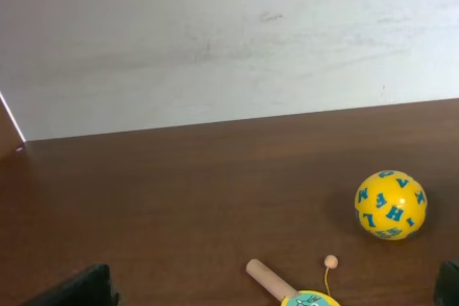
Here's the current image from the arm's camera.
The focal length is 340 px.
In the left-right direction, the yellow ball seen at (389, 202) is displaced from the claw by 102 millimetres right.
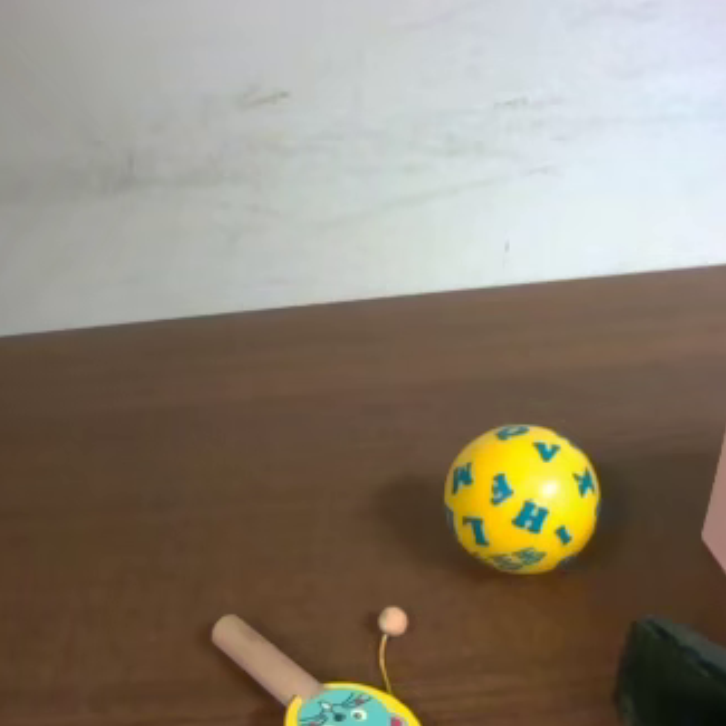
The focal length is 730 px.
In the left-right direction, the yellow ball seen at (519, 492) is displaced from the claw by 102 millimetres right.
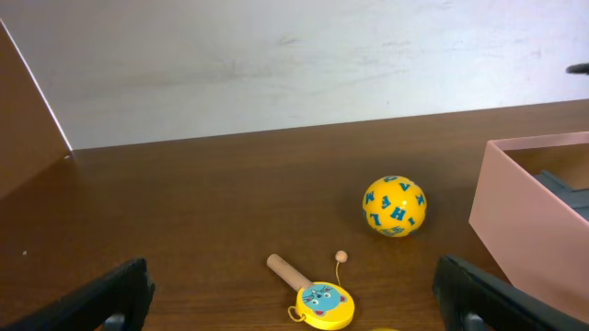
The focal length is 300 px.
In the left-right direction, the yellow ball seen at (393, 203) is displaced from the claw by 102 millimetres right.
